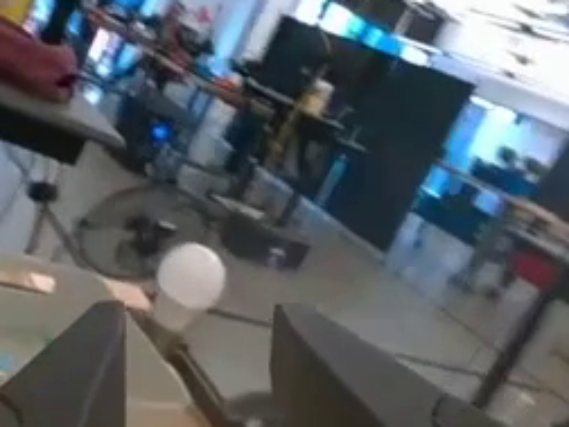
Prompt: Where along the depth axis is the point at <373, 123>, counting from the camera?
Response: 4929 millimeters.

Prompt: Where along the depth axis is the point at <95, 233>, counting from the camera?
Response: 2919 millimeters.

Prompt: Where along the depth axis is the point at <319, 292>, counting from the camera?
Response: 4526 millimeters.

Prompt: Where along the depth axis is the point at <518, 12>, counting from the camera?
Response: 4905 millimeters.

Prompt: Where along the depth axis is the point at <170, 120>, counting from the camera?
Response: 4830 millimeters.

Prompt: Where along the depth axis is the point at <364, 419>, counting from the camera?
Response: 78 millimeters.

